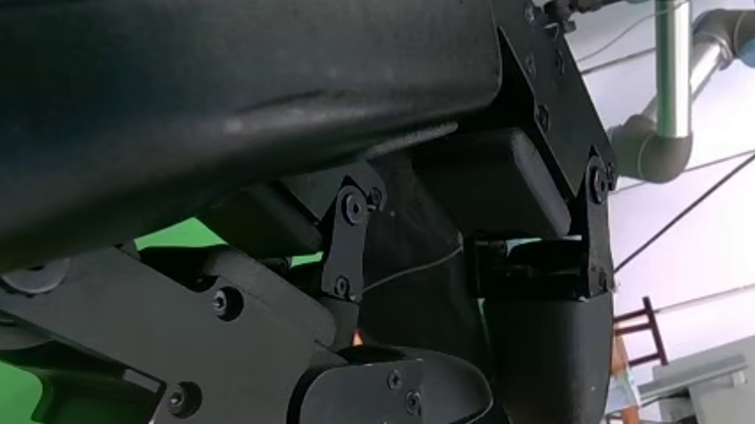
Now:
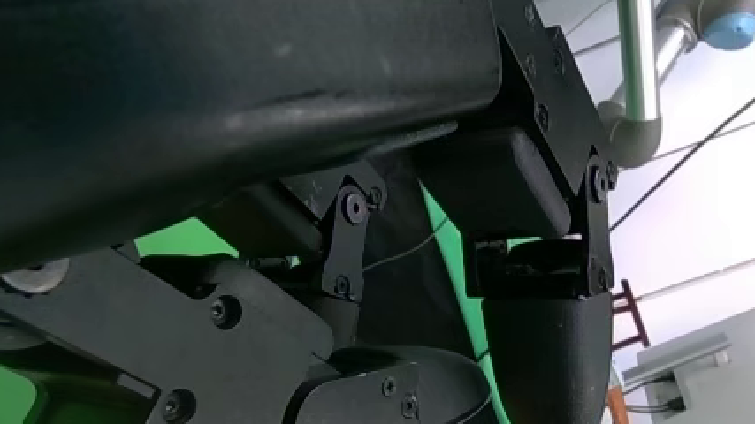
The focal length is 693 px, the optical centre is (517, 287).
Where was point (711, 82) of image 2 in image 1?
[746, 102]
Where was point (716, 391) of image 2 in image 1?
[731, 411]
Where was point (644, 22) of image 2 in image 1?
[681, 38]
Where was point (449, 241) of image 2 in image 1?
hidden
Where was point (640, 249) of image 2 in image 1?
[662, 262]
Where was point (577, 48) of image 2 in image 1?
[611, 58]
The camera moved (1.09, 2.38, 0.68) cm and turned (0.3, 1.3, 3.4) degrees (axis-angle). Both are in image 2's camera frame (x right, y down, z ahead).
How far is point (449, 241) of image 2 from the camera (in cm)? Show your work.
Match in image 1: hidden, so can't triangulate
Depth by eye ≈ 87.0 cm
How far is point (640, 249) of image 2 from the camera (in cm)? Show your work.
Match in image 1: (662, 262)
Lens distortion: small
Corrected for the turn = (662, 262) rotated by (-0.3, -1.3, -3.4) degrees = (644, 258)
Parallax in y = 258 - 249 = 9 px, too small to triangulate
Depth by eye ≈ 192.2 cm
